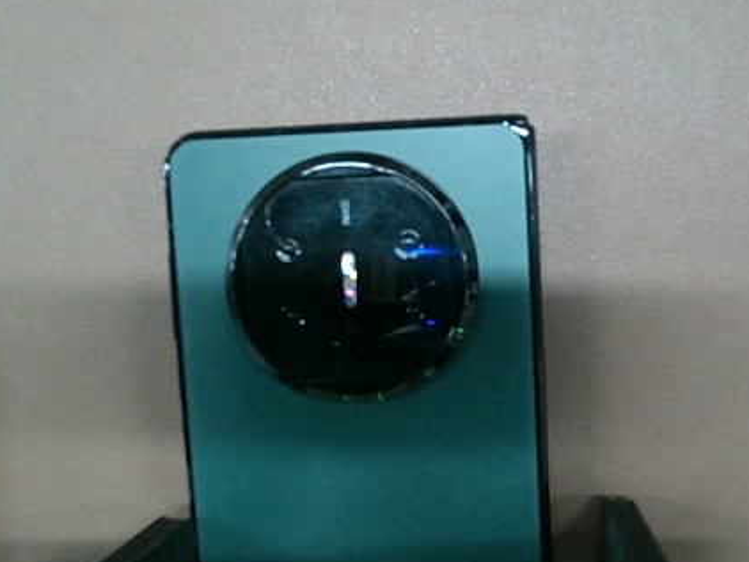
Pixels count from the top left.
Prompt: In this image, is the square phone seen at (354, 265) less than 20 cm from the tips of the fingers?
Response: Yes.

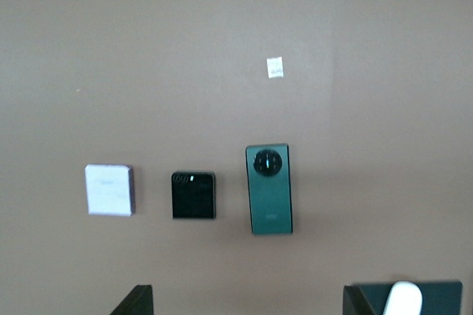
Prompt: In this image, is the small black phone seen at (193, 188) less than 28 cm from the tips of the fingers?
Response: No.

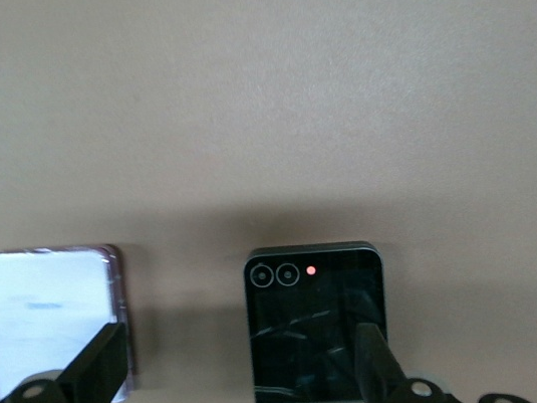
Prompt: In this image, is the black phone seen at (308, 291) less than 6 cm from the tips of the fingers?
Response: Yes.

